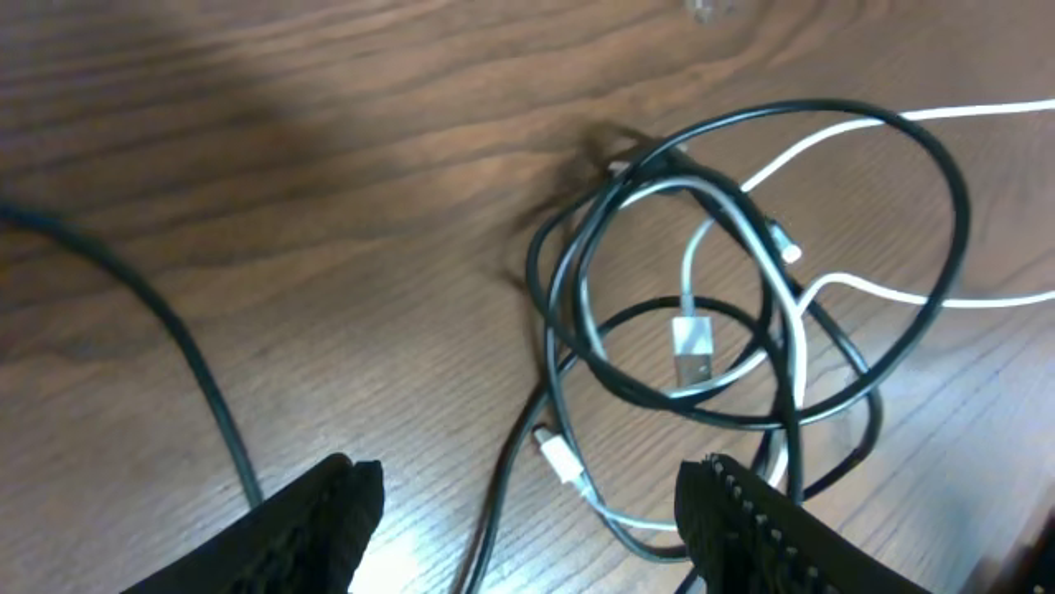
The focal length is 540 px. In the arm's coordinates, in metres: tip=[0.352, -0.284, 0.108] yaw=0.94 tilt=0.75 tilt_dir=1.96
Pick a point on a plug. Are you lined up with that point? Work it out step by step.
Plug: at (689, 329)
Spot straight below the gripper: (391, 434)
Gap right in the image ≈ 0.090 m
Gap up in the image ≈ 0.038 m
Image right, in the arm's axes = (cos(yaw), sin(yaw)) = (cos(0.94), sin(0.94)) = (0.590, 0.808)
Image up, in the arm's axes = (-sin(yaw), cos(yaw)) = (-0.808, 0.590)
Move = gap right × image right + gap up × image up = 0.090 × (0.590, 0.808) + 0.038 × (-0.808, 0.590) = (0.022, 0.095) m
New position = tip + move = (0.352, -0.284) + (0.022, 0.095) = (0.374, -0.189) m
Length of the move = √(0.022² + 0.095²) = 0.098 m
Lined up (within 0.02 m)? 0.098 ≥ 0.02, so no
